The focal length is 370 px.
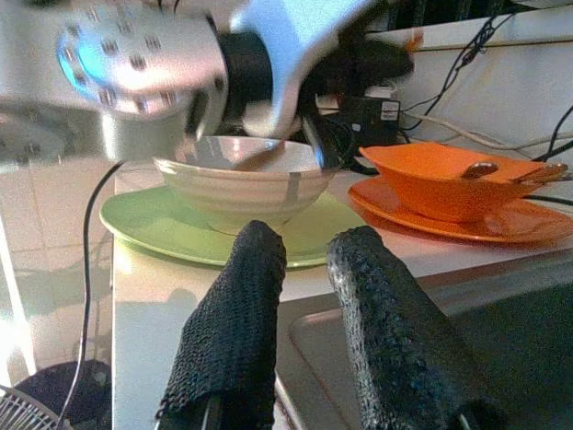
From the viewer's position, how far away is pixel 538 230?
35.5cm

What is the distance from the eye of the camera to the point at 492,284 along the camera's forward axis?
282 mm

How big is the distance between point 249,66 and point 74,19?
0.074 metres

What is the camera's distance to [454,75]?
628 mm

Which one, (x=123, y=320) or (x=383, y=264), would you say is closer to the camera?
(x=383, y=264)

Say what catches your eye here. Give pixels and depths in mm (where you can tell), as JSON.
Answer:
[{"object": "white bowl", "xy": [235, 193], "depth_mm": 257}, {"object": "orange plate", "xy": [507, 222], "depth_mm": 376}, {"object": "orange bowl", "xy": [441, 180]}, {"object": "green plate", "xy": [157, 222], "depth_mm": 343}]

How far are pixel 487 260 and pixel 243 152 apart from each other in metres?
0.253

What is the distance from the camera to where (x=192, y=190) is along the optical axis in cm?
26.4

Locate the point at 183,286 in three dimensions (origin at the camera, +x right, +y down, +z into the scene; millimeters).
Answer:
(-72, 50, 258)

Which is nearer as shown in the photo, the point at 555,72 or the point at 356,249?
the point at 356,249

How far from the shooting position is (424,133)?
0.687 metres

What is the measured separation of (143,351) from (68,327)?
2.589 ft

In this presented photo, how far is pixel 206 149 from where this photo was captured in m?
0.374

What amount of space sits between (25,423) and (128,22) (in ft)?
2.465

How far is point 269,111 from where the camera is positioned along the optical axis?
0.637 feet

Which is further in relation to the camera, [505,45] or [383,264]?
[505,45]

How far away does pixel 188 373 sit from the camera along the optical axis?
5.9 cm

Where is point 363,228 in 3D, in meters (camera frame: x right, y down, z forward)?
(0.021, 0.004, 0.100)
